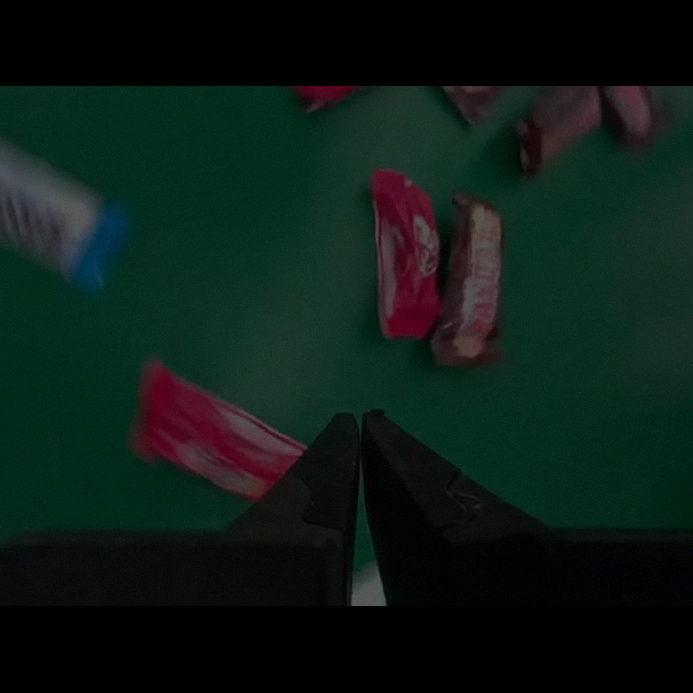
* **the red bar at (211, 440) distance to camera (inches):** 7.2
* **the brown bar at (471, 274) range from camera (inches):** 9.4
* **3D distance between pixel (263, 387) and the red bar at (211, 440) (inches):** 1.5
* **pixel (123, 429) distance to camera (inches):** 7.2
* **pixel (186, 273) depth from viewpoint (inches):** 8.0
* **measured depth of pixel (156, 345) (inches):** 7.6
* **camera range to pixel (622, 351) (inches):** 12.0
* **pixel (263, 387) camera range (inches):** 8.2
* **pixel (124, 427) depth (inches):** 7.2
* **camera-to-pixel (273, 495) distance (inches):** 2.6
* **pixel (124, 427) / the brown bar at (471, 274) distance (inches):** 6.9
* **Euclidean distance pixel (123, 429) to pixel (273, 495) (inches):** 5.6
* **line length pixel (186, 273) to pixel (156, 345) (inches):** 1.4
